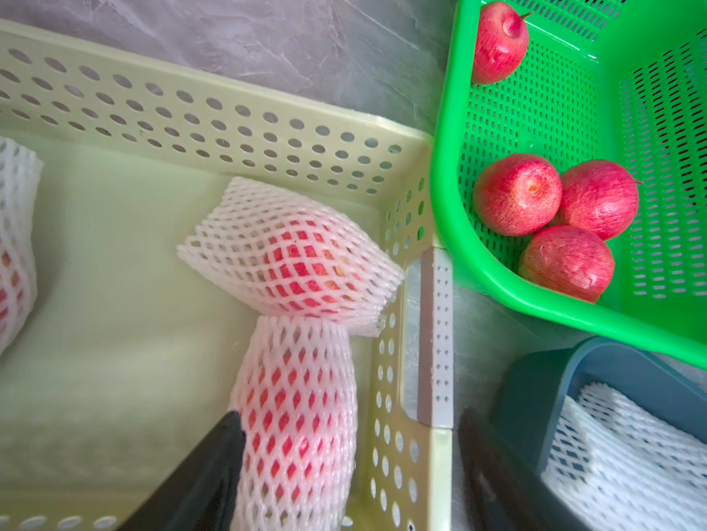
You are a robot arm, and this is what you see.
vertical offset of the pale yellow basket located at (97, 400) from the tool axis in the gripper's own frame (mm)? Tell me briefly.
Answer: It's 61 mm down.
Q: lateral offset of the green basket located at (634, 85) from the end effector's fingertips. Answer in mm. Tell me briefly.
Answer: About 306 mm right.
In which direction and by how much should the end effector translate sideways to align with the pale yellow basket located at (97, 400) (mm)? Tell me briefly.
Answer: 145 mm left, more or less.
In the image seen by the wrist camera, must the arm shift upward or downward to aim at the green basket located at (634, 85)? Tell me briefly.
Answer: Move the hand up.
